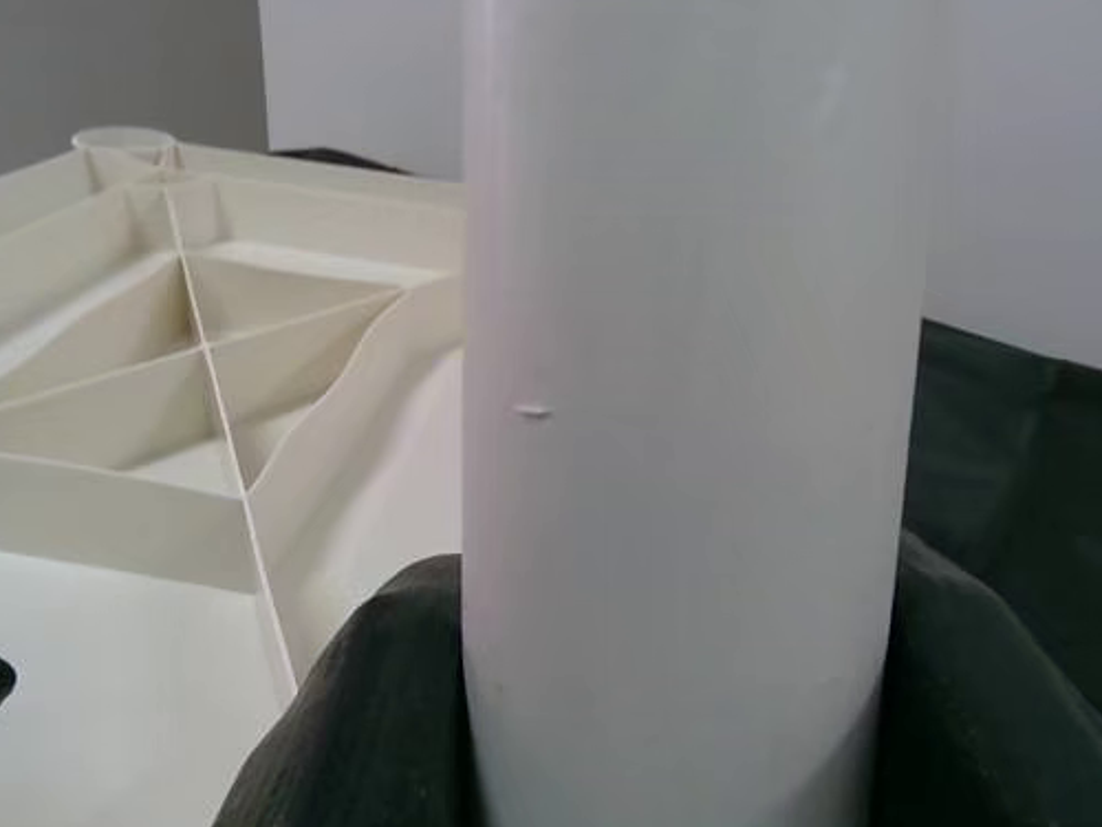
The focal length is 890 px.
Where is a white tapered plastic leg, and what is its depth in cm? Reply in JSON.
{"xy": [693, 142], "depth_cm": 5.6}
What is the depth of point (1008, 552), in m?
0.337
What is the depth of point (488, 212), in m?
0.062
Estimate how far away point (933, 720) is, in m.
0.063
